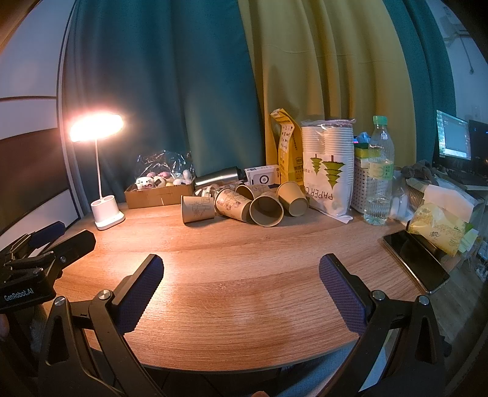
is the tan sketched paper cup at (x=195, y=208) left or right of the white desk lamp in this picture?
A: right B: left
A
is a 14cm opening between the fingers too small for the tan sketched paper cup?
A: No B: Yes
A
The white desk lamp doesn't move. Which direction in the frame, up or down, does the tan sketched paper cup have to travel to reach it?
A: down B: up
B
